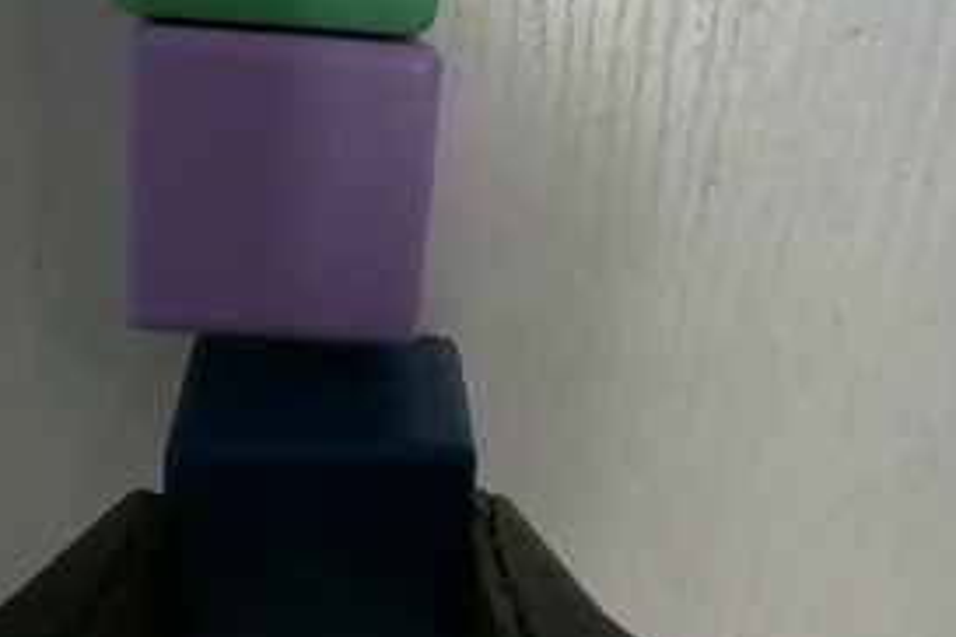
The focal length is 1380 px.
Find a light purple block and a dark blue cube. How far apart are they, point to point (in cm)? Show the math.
Light purple block: at (281, 145), depth ~ 12.8 cm
Dark blue cube: at (320, 460), depth ~ 12.9 cm
Gap across the image ~ 3.0 cm
Depth gap = 12.9 - 12.8 = 0.1 cm
Straight-line distance = sqrt(gap across the image**2 + depth gap**2) = sqrt(3.0**2 + 0.1**2) = 3.0 cm
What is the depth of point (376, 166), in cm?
12.9
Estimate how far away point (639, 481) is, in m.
0.18
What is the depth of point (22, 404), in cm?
16.9
